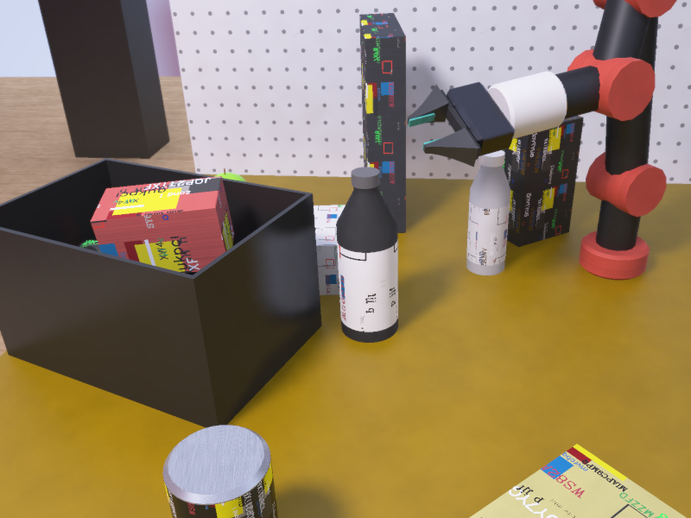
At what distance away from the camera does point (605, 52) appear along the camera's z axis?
72.1 centimetres

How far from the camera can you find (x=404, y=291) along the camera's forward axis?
86.9 cm

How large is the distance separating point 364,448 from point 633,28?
510 millimetres

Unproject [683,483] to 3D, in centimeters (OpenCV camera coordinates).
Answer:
(28.6, 18.9, 57.5)

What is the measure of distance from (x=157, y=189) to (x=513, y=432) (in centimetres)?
42.8

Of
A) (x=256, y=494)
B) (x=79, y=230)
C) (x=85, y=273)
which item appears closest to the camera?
(x=256, y=494)

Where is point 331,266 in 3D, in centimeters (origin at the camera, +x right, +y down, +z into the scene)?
(-1.8, 0.9, 84.7)

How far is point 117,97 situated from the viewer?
3.587m

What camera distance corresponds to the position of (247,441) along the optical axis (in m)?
0.484

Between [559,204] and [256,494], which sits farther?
[559,204]

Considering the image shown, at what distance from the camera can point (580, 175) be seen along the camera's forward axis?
4.105 ft

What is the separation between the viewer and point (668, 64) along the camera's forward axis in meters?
1.137

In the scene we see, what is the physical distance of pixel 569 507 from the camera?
0.544 metres

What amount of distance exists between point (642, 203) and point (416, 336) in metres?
0.322

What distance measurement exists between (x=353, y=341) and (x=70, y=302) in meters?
0.304

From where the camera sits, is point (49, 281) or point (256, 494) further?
point (49, 281)

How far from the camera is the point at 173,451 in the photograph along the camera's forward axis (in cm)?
47.9
